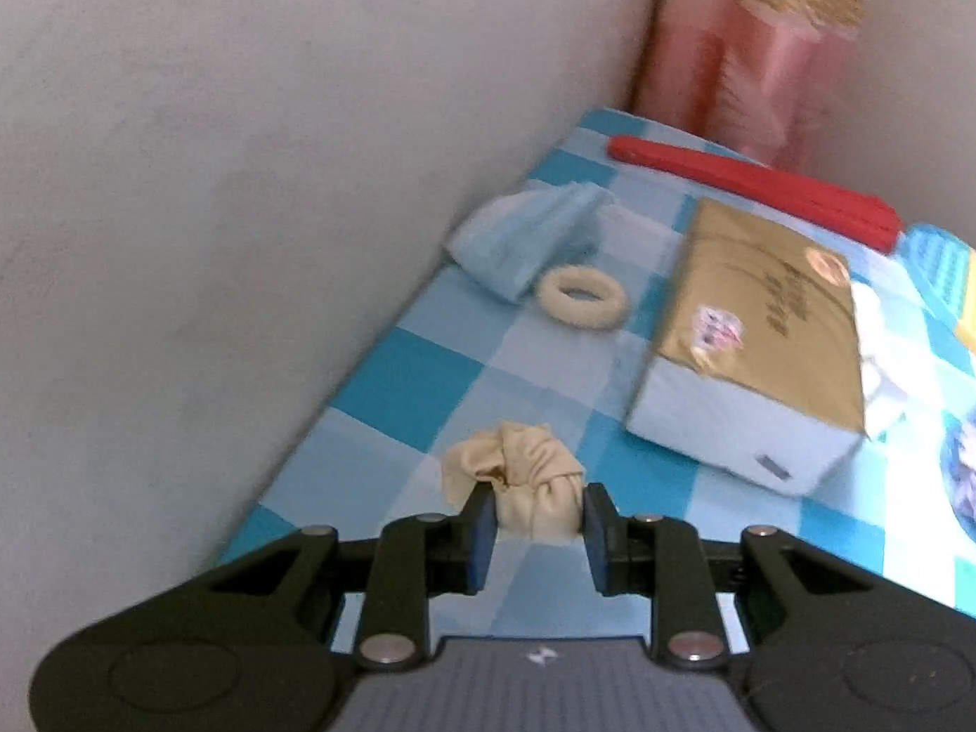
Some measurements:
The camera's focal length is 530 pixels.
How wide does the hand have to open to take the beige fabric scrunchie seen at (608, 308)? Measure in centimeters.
That'd be about 5.0 cm.
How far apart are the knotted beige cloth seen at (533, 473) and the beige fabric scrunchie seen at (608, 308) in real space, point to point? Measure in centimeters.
Around 14.4 cm.
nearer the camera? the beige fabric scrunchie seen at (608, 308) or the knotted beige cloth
Pretty sure it's the knotted beige cloth.
